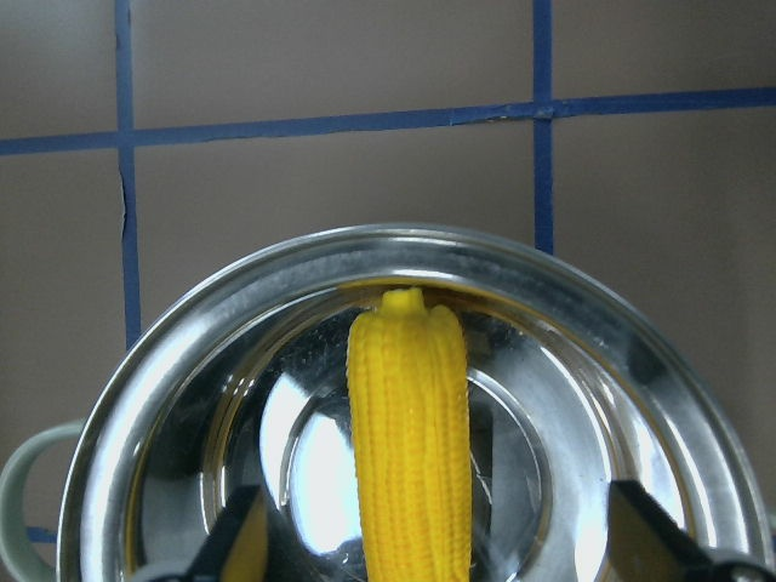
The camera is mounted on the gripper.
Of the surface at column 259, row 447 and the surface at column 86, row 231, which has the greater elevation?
The surface at column 259, row 447
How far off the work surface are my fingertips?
6 in
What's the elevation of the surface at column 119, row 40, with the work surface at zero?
0 in
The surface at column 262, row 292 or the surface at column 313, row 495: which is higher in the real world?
The surface at column 262, row 292
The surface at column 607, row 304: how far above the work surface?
5 in
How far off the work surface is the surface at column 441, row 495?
4 in
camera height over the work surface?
12 in
